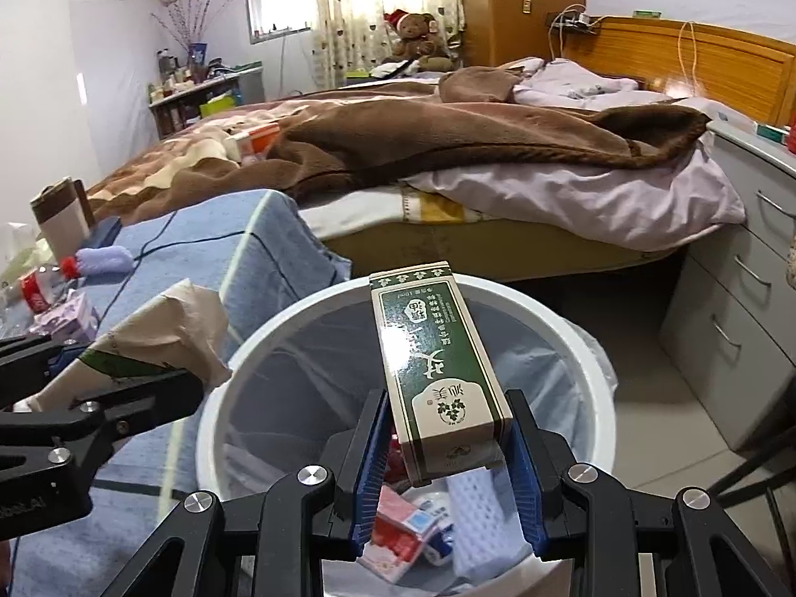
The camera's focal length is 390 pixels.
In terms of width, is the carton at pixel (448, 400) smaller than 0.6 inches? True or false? false
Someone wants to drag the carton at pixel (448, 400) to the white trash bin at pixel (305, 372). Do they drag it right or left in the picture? left
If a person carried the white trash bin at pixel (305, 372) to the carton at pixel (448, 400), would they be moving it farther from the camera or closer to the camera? closer
